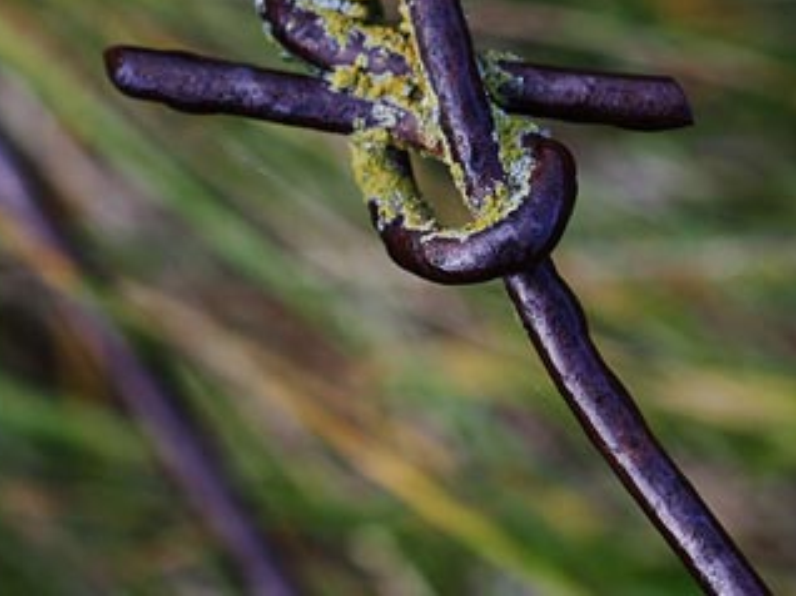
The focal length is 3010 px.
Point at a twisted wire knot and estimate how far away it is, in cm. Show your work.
Pixel: (409, 96)
Edges: (108, 51), (574, 176)
Size in pixels = √((574 − 108)² + (176 − 51)²) = 482 px
True size ≈ 3.6 cm
Depth = focal length × true size / size in pixels = 3010 × 3.6 / 482 = 22.5 cm
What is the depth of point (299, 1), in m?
0.234
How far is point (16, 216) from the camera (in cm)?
33.7
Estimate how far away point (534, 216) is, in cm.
21.7
